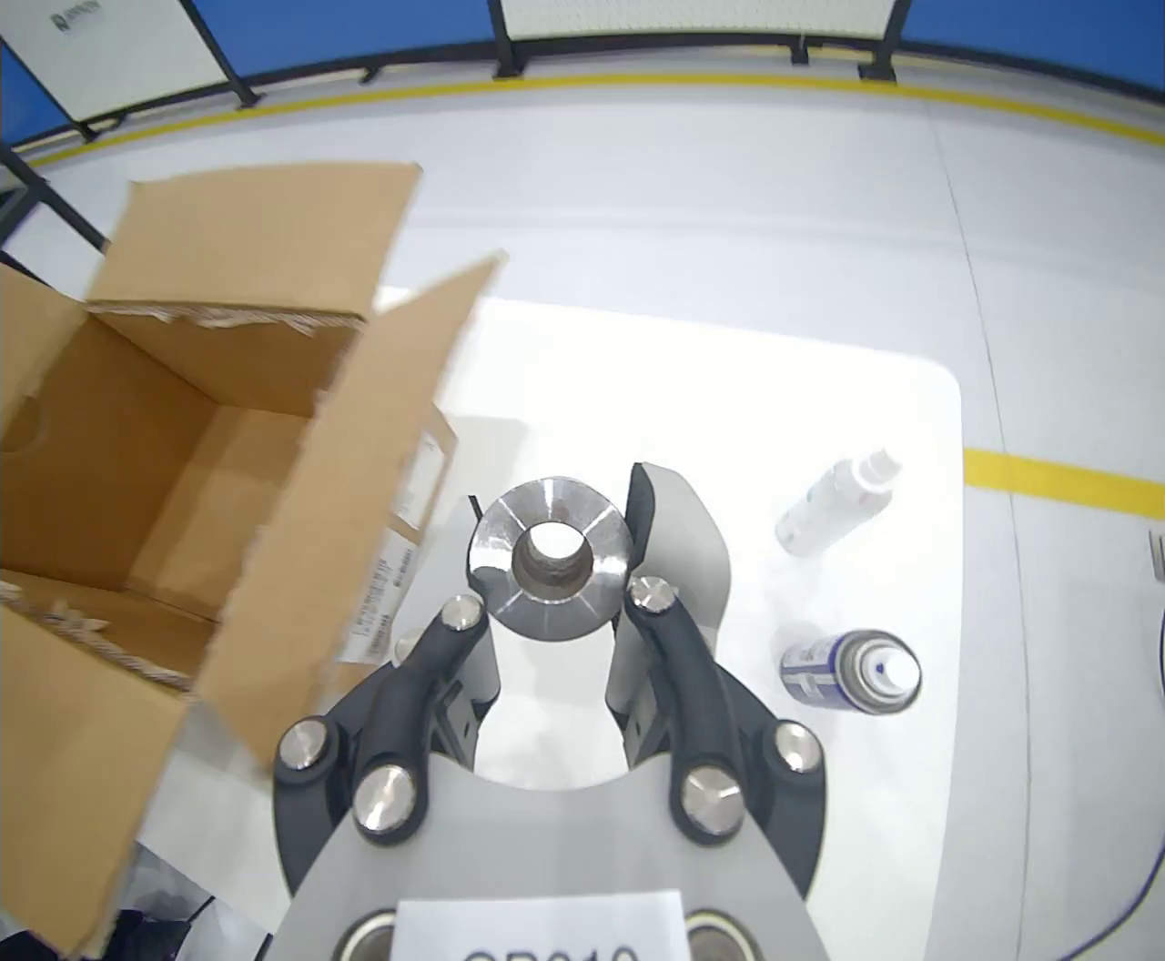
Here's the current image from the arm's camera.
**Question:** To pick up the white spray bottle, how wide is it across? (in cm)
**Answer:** 3.9 centimetres.

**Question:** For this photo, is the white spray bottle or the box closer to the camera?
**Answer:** The white spray bottle.

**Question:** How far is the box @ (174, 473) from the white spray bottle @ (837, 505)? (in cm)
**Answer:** 60.0 centimetres.

